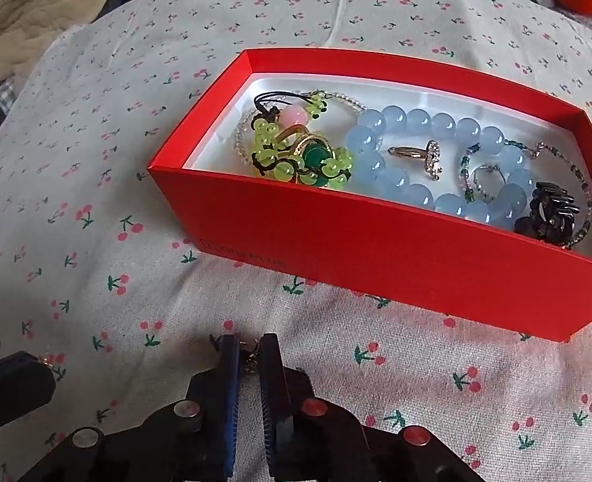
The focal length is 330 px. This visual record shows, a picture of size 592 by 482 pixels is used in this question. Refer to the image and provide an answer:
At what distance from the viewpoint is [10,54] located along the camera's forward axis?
1.671 feet

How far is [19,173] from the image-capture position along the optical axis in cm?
21.9

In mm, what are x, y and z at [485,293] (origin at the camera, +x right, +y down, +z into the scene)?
(65, 17, 99)

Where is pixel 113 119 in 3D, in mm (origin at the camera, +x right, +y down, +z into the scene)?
(-147, -104, 231)

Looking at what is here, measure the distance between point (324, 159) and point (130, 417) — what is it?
0.121m

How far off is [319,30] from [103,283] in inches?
10.97

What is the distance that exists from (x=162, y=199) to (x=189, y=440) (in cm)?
13.2

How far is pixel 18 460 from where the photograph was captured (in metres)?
0.086

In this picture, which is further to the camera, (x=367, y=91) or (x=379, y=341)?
(x=367, y=91)

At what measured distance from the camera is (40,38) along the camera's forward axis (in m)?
0.504

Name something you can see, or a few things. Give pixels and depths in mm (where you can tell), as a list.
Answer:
- box [383,252]: 102 mm
- earring [250,364]

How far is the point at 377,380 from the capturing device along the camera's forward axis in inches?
4.26

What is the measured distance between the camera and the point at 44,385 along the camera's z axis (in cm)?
8.8

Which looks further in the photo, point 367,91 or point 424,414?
point 367,91

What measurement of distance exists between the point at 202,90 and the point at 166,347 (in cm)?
18.8

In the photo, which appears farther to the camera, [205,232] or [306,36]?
[306,36]

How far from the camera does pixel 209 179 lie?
0.332ft

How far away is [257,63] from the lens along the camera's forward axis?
0.153 meters
